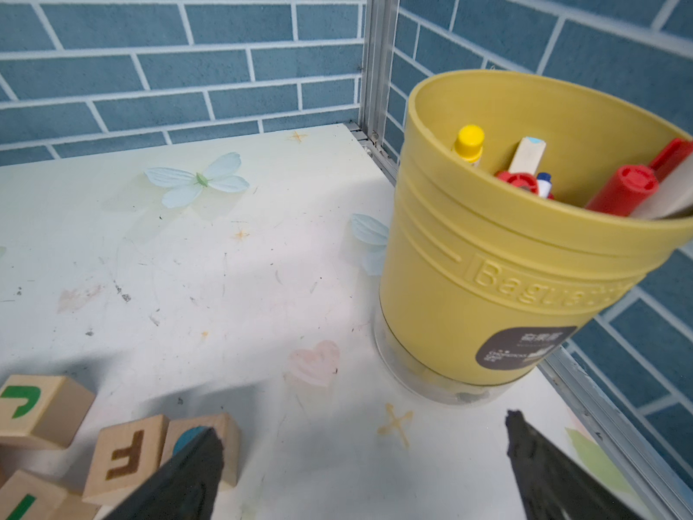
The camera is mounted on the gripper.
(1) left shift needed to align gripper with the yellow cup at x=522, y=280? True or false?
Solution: false
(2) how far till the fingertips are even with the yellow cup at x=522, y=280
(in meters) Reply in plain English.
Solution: Only counting the approach direction, the yellow cup at x=522, y=280 is forward of the fingertip plane by 0.026 m.
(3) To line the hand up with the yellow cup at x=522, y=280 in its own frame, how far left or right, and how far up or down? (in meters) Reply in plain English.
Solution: The sideways and vertical offset from the gripper's axis to the yellow cup at x=522, y=280 is 0.052 m right and 0.039 m up.
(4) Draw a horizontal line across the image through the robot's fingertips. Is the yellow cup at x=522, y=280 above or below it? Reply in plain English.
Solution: The yellow cup at x=522, y=280 appears above the robot's fingertips in the image.
